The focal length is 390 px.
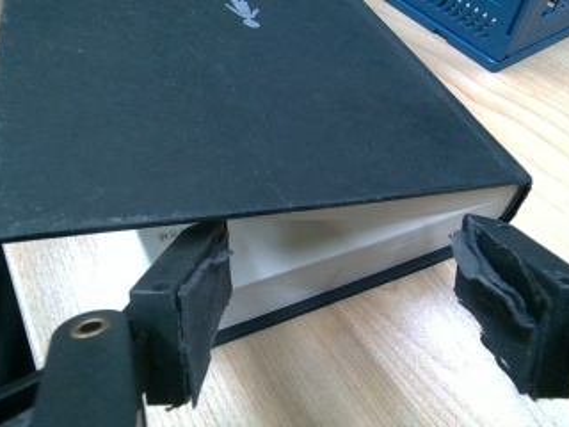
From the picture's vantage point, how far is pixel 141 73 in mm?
119

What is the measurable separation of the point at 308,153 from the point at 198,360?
56mm

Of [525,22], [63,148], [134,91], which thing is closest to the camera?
[63,148]

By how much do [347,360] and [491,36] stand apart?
0.641ft

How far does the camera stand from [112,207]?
78mm

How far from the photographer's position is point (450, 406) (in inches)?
4.78

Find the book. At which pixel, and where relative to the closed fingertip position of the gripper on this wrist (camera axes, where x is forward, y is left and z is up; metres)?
(230, 116), offset (-0.003, 0.032, 0.036)

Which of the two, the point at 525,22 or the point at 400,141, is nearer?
the point at 400,141

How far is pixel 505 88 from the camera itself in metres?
0.210

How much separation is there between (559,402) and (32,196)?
14.3cm

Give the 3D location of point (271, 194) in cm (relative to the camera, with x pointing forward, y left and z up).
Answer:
(8.8, 0.3, 0.4)

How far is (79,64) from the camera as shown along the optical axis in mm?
114

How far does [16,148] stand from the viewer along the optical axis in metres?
0.086

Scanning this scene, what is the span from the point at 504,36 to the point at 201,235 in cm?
20.9

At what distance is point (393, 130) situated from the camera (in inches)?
4.59

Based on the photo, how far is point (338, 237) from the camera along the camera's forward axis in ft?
0.378

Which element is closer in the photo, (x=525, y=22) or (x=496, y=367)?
(x=496, y=367)

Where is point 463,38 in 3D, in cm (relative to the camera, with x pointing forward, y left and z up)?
(22.7, -10.9, 10.7)
